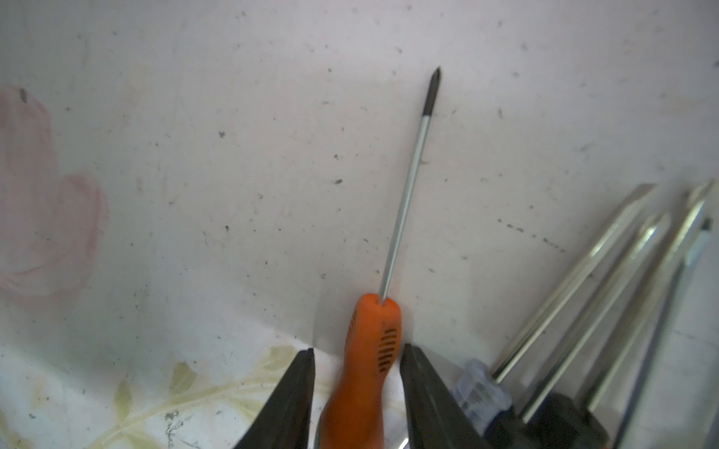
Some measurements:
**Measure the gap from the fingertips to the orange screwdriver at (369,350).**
My estimate: 1.3cm.

